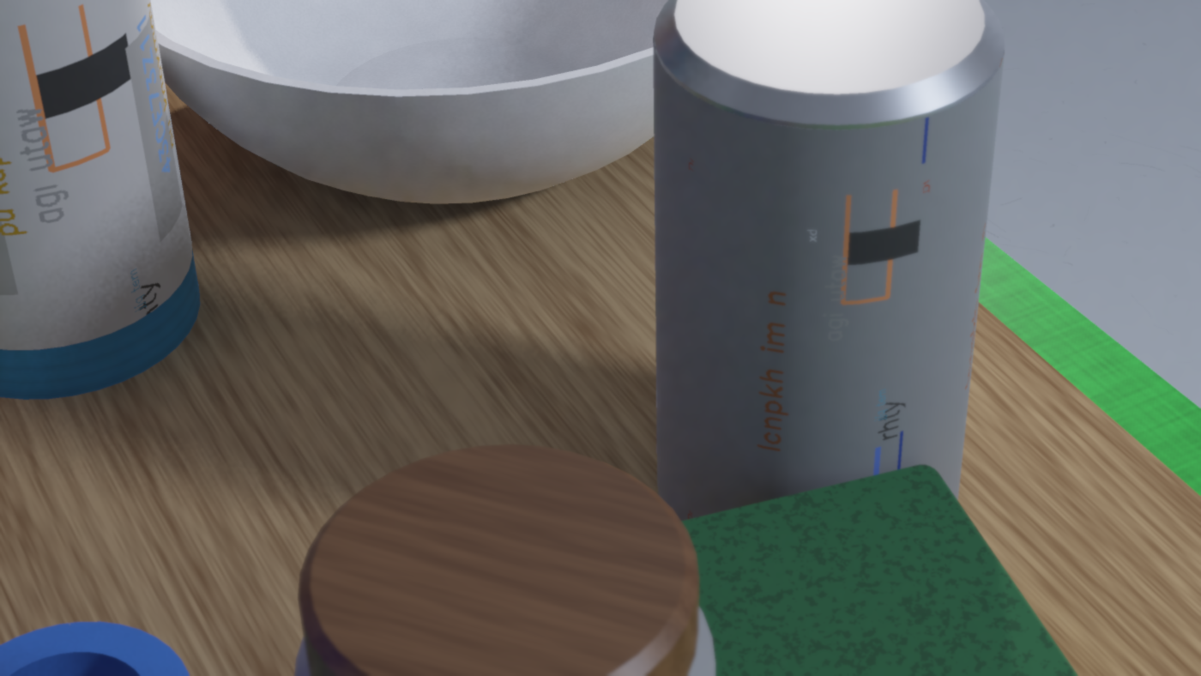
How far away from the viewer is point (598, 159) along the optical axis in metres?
0.543

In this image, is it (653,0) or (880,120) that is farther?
(653,0)

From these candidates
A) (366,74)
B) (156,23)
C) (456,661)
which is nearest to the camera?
(456,661)

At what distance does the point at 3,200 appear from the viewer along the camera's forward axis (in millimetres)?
478

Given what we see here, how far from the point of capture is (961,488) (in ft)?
1.575

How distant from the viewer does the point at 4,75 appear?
46.0cm

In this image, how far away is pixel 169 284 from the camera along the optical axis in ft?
1.698

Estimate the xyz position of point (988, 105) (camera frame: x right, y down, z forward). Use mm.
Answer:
(72, -43, 397)

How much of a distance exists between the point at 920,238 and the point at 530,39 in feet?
0.848

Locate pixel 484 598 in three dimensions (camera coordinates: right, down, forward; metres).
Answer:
(-0.017, 0.038, 0.311)

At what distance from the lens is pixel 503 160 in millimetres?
523

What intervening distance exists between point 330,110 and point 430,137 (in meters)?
0.024

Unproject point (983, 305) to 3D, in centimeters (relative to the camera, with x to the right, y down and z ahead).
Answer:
(9.5, -0.8, 53.6)

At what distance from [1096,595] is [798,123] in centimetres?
13.5

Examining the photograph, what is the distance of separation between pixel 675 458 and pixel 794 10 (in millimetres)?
100

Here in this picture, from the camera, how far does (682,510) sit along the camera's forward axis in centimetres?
45.7

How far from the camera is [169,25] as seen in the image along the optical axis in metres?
0.587

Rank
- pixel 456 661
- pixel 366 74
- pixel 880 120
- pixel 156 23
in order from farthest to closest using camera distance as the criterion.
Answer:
pixel 366 74
pixel 156 23
pixel 880 120
pixel 456 661

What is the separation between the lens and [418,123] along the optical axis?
1.657 ft

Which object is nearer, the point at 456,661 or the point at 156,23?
the point at 456,661

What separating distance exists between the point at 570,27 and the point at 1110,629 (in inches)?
10.64

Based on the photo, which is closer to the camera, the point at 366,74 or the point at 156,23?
the point at 156,23

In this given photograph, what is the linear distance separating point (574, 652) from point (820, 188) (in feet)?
0.395
